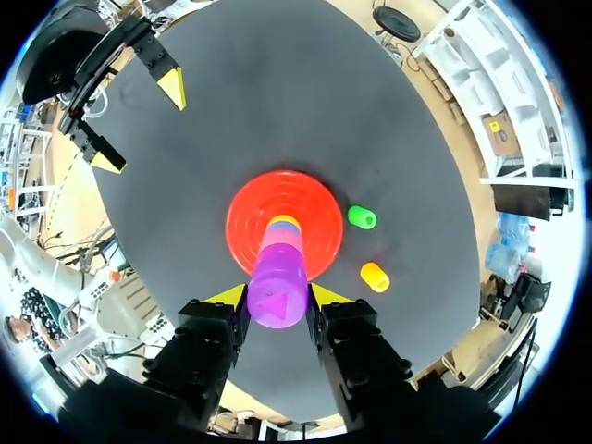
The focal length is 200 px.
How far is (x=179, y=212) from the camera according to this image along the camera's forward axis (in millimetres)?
293

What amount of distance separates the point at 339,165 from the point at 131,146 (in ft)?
1.270

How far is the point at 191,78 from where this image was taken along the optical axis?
0.858 feet

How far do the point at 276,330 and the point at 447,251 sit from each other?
365mm

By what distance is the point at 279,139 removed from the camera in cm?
27.3

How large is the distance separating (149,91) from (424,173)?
545mm

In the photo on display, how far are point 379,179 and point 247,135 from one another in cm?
21.3

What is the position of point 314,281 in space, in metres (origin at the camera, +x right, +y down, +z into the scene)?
(0.048, 0.105, 0.299)

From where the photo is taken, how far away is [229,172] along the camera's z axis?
11.12 inches

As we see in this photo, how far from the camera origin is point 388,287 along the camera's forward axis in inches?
11.65

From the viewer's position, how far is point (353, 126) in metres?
0.266

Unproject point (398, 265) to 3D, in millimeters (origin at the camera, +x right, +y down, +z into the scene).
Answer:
(196, 87, 290)

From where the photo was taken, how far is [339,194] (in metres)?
0.280

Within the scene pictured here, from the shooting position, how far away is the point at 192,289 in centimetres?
31.1

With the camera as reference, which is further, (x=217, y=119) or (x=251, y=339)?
(x=251, y=339)

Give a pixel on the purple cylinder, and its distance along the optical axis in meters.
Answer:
(276, 294), 0.084 meters

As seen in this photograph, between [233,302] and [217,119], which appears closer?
[233,302]

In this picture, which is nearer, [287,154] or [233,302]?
[233,302]
